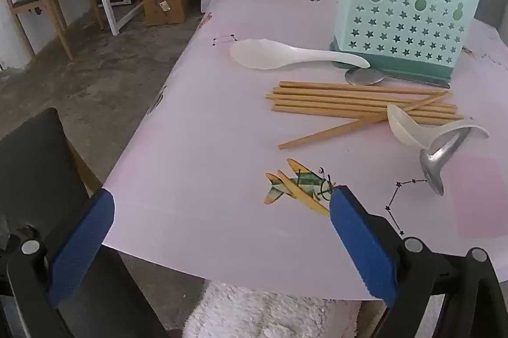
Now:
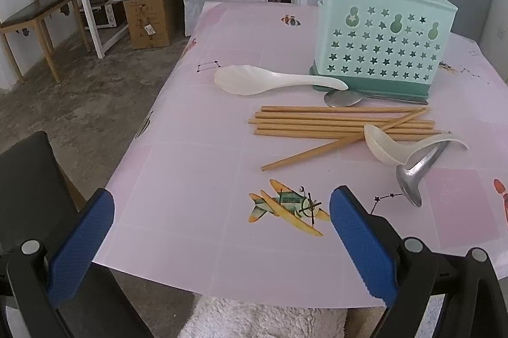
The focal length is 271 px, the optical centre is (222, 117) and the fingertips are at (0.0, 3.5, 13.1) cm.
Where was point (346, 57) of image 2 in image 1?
[368, 34]
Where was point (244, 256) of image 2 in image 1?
[258, 241]
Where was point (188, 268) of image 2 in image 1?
[198, 252]
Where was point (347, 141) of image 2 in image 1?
[368, 121]
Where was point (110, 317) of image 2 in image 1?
[115, 302]
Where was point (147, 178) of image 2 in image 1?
[157, 154]
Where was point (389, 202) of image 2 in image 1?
[411, 188]
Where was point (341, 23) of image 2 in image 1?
out of view
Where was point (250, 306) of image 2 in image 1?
[263, 294]
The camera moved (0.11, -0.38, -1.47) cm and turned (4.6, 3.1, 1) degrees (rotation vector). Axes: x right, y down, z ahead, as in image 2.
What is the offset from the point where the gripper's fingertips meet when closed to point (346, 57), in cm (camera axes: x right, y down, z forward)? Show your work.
In image 1: (368, 34)
Lens distortion: too large to triangulate
Depth by eye ≈ 30.7 cm
Right of the camera ≈ 15.4 cm
Down from the camera ≈ -7.4 cm
Offset = (right, down, depth) - fingertips = (15.4, -7.4, 30.7) - (0.0, 3.5, 13.1) = (15.4, -10.9, 17.6) cm
Between the fingers? no
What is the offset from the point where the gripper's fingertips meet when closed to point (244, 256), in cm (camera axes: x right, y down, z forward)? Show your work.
In image 1: (258, 241)
Lens distortion: too large to triangulate
Depth by eye ≈ 18.4 cm
Right of the camera ≈ 1.7 cm
Down from the camera ≈ 10.5 cm
Offset = (right, down, depth) - fingertips = (1.7, 10.5, 18.4) - (0.0, 3.5, 13.1) = (1.7, 7.0, 5.3) cm
Between the fingers? no
